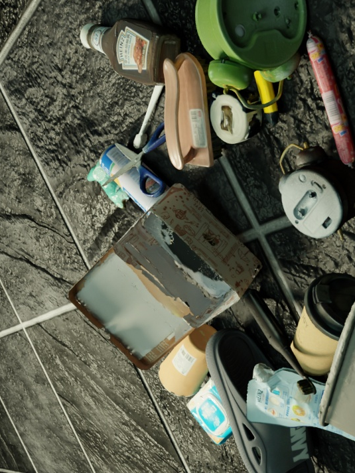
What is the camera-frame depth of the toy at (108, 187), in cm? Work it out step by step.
Opposite edges: (90, 169), (125, 202)
Real size parallel to the image plane ≈ 8.0 cm
Apparent size = √((125 - 90)² + (202 - 169)²) = 48 px
Focal length ≈ 610 px
Distance from the camera = focal length · real size / apparent size = 610 · 8.0 / 48 = 101.7 cm
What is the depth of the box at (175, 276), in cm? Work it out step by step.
Opposite edges: (224, 225), (110, 340)
Real size parallel to the image plane ≈ 23.9 cm
Apparent size = √((224 - 110)² + (340 - 225)²) = 162 px
Distance from the camera = focal length · real size / apparent size = 610 · 23.9 / 162 = 90.0 cm
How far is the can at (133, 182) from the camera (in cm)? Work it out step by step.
Opposite edges: (104, 151), (158, 200)
Real size parallel to the image plane ≈ 11.4 cm
Apparent size = √((158 - 104)² + (200 - 151)²) = 73 px
Distance from the camera = focal length · real size / apparent size = 610 · 11.4 / 73 = 95.3 cm
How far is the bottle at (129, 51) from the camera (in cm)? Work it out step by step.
Opposite edges: (79, 35), (164, 76)
Real size parallel to the image plane ≈ 13.1 cm
Apparent size = √((164 - 79)² + (76 - 35)²) = 94 px
Distance from the camera = focal length · real size / apparent size = 610 · 13.1 / 94 = 85.0 cm
